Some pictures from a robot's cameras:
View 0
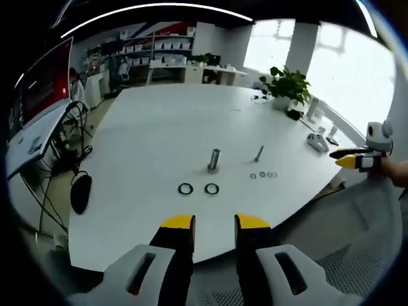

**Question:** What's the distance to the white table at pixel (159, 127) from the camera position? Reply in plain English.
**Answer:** It's roughly 47.7 cm from the lens.

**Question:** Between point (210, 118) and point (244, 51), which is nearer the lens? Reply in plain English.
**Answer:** Point (210, 118) is closer.

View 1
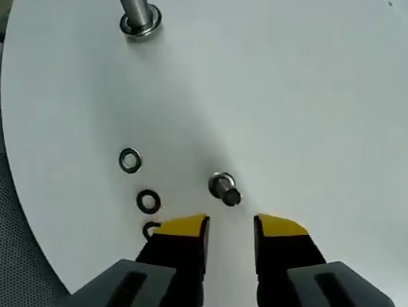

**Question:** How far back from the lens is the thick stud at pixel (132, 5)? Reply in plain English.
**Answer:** I'd estimate 11.8 cm.

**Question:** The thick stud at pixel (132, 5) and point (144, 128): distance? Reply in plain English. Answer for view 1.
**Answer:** Close to 9.7 cm.

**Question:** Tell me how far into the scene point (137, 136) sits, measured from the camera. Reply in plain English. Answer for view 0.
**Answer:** I'd estimate 42.0 cm.

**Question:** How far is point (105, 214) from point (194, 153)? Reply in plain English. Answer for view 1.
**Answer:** Close to 9.1 cm.

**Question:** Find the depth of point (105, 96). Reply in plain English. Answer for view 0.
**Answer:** 259.5 cm from the camera.

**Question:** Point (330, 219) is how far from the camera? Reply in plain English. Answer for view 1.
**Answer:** 15.2 cm from the camera.

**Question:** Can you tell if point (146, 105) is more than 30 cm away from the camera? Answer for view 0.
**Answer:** Yes.

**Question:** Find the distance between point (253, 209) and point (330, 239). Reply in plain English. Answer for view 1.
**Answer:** That's roughly 8.4 cm.

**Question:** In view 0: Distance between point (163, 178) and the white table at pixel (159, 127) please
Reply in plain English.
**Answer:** About 24.2 cm apart.

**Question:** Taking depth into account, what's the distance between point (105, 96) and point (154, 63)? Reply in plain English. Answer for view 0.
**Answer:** My estimate is 187.5 cm.

